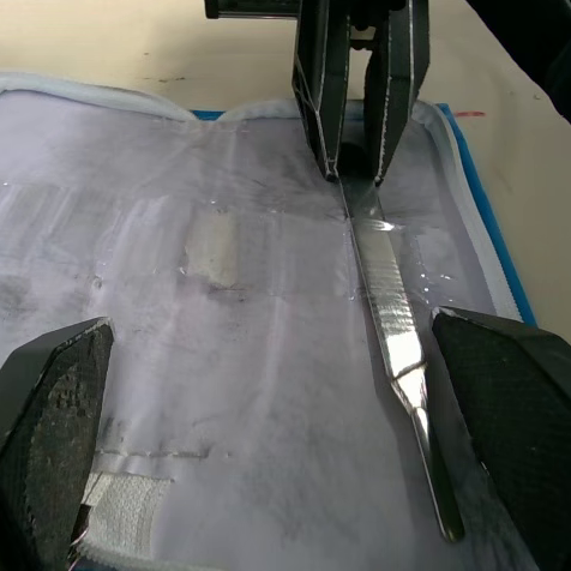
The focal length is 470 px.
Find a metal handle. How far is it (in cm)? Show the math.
Location: (445, 504)
Endpoints: (417, 408), (455, 540)
Size in pixels = sqrt((455 - 417)**2 + (540 - 408)**2) = 137 px
True size ~ 2.3 cm
Distance from the camera = focal length * true size / size in pixels = 470 * 2.3 / 137 = 7.9 cm
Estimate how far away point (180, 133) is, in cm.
17.1
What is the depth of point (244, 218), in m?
0.132
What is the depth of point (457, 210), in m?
0.127
